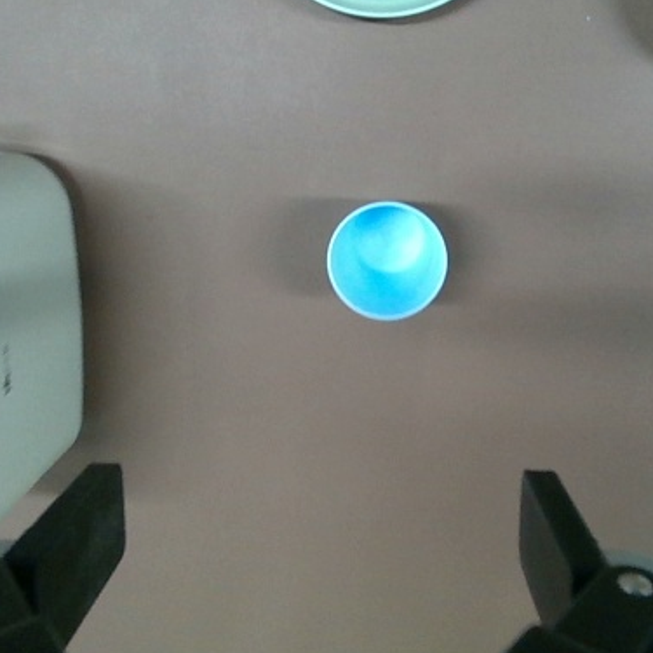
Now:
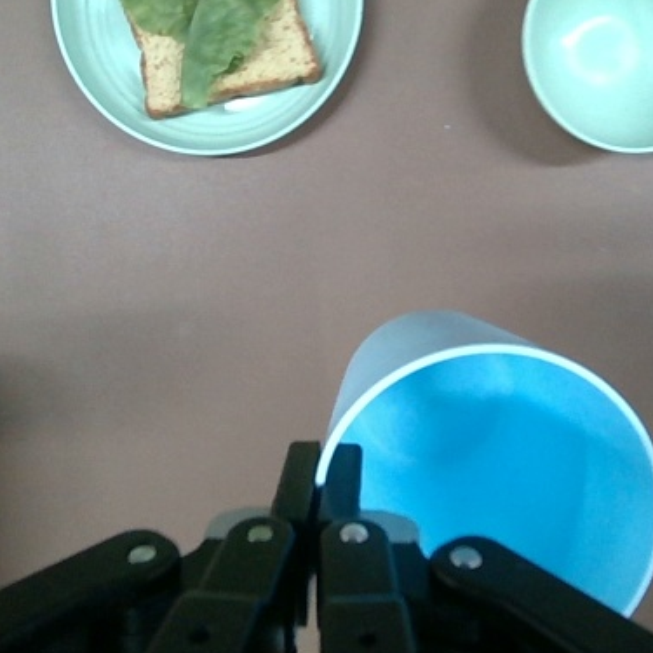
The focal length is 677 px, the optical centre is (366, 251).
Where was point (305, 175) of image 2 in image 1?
[447, 48]
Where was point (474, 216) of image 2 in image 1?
[599, 108]
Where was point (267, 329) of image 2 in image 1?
[390, 190]
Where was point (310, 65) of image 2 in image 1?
out of view
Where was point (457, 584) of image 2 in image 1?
on the gripper
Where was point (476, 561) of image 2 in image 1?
on the gripper
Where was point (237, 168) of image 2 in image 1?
[384, 33]
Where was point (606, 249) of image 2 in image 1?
out of view
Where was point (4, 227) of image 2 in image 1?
[157, 63]
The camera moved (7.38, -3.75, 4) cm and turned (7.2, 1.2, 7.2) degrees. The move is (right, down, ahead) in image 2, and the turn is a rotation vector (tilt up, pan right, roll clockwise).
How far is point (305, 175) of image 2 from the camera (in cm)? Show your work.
In image 1: (447, 48)
Lens distortion: small
Without the rotation = (447, 48) rotated by (-7.2, -1.2, -7.2) degrees = (410, 131)
Shift in x = 410 - 305 = 105 px
Pixels from centre = 410 - 366 = 44 px
Depth = (focal length * move right - pixels from centre * move ahead) / shift = (677 * 7.38 - 44 * 4) / 105 = (4996.26 - 176) / 105 = 4820.26 / 105 = 45.9 cm
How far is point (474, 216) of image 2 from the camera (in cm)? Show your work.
In image 1: (599, 108)
Lens distortion: small
Without the rotation = (599, 108) rotated by (-7.2, -1.2, -7.2) degrees = (565, 169)
Shift in x = 565 - 474 = 91 px
Pixels from centre = 565 - 366 = 199 px
Depth = (focal length * move right - pixels from centre * move ahead) / shift = (677 * 7.38 - 199 * 4) / 91 = (4996.26 - 796) / 91 = 4200.26 / 91 = 46.2 cm
